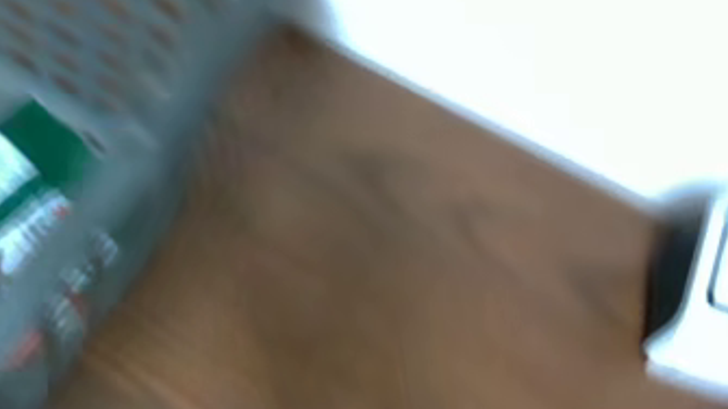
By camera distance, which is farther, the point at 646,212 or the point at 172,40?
the point at 646,212

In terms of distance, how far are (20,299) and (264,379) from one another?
0.307 m

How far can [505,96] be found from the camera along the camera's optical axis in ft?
2.040

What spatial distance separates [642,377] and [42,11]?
512 millimetres

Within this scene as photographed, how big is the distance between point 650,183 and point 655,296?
97 mm

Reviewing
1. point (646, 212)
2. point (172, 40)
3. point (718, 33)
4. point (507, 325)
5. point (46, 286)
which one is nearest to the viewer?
point (46, 286)

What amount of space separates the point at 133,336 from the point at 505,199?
0.329 meters

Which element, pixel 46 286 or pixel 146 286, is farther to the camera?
pixel 146 286

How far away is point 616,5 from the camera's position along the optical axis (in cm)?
52.7

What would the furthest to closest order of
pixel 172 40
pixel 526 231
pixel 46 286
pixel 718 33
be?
pixel 526 231 > pixel 718 33 > pixel 172 40 > pixel 46 286

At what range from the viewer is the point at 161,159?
0.761ft

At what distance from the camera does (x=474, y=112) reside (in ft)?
2.121

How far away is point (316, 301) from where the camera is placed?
52.4 centimetres

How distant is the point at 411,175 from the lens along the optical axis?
0.605m

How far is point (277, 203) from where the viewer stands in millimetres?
555

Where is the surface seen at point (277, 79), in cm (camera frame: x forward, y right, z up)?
(61.3, -7.7, 10.6)

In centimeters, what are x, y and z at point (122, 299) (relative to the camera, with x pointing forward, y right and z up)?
(47.8, -17.1, -6.6)

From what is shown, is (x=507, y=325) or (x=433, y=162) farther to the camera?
(x=433, y=162)

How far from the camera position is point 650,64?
551mm

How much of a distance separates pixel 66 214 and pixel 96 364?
0.277 metres

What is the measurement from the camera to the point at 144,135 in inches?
8.99

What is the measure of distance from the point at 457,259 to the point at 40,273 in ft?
1.364

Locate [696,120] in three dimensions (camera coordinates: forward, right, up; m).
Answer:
(0.576, 0.245, 0.060)
